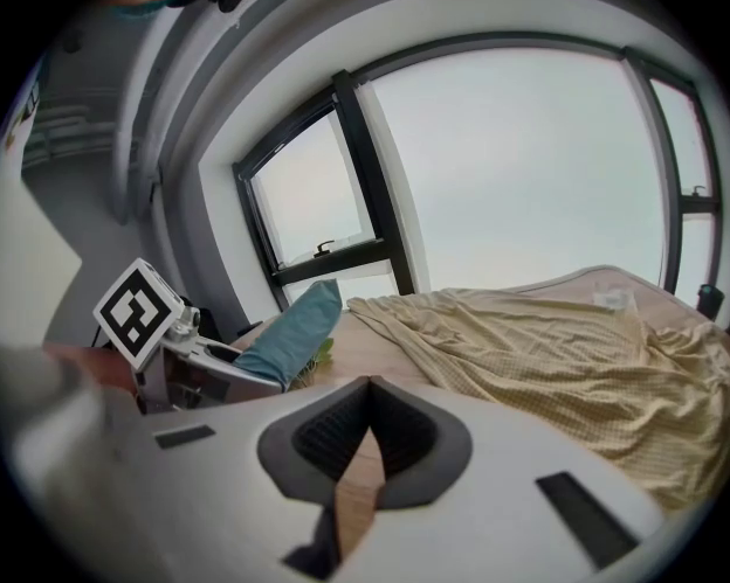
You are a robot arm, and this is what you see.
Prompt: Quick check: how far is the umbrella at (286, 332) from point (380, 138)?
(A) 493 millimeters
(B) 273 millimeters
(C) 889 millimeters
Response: C

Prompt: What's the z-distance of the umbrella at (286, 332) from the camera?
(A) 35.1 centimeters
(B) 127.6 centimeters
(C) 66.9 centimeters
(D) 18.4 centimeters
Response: D

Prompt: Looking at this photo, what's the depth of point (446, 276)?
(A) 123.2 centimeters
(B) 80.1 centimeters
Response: B

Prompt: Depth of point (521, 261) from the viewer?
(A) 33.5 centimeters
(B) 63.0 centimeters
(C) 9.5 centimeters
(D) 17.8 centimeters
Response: B

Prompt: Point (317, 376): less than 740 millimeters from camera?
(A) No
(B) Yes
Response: B

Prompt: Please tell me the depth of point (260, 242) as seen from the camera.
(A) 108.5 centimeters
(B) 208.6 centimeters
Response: A

